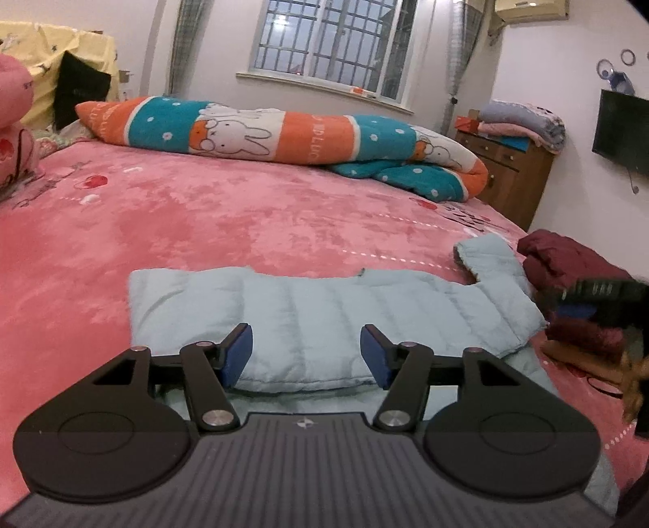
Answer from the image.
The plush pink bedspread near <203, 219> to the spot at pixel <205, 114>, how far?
About 53.9 centimeters.
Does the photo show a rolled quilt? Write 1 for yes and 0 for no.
1
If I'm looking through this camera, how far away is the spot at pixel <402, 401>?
About 6.7 centimeters from the camera.
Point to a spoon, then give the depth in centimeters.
I can't answer that: there isn't a spoon in the photo.
